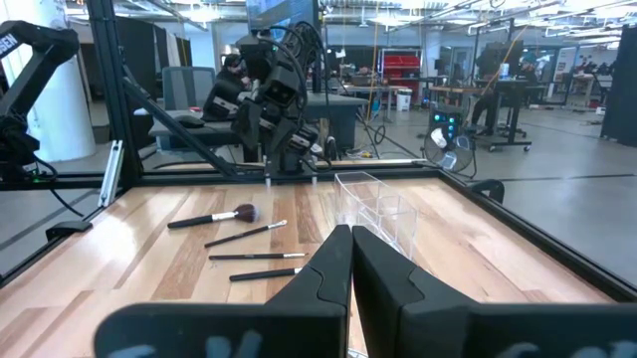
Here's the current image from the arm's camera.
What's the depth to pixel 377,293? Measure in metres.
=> 0.073
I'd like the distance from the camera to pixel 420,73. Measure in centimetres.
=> 431.0
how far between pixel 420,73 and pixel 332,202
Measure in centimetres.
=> 417.1
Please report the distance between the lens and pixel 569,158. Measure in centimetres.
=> 385.8
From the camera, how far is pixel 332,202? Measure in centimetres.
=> 64.3
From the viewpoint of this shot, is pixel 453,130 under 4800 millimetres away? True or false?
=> true
